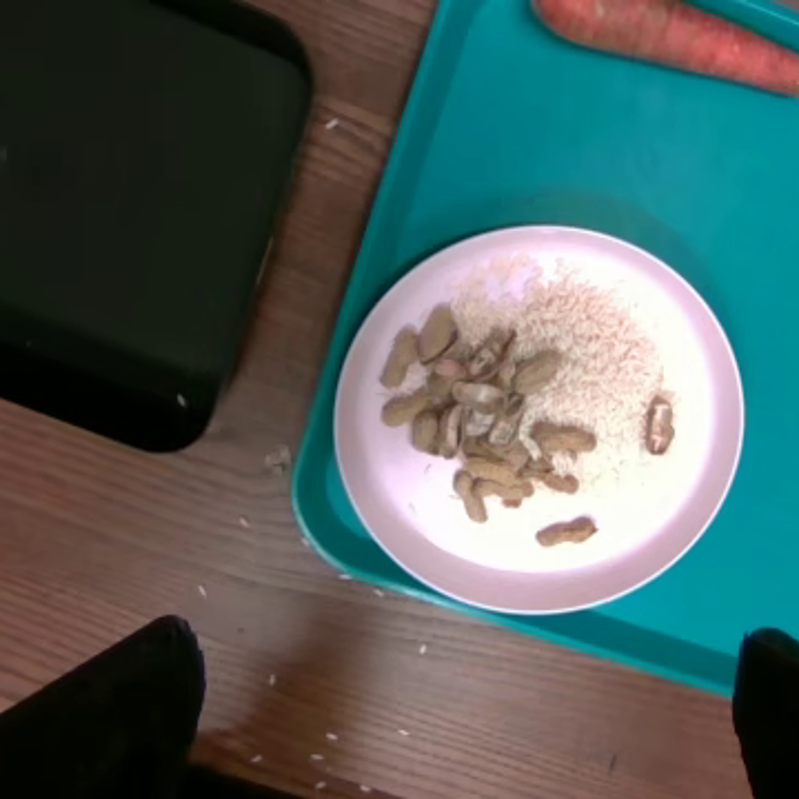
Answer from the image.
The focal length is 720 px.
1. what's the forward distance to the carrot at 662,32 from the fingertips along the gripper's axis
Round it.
Roughly 10 in.
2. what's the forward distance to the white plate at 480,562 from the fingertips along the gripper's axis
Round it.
Roughly 9 in.
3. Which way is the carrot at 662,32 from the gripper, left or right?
Right.
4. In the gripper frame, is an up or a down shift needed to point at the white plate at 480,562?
Down.
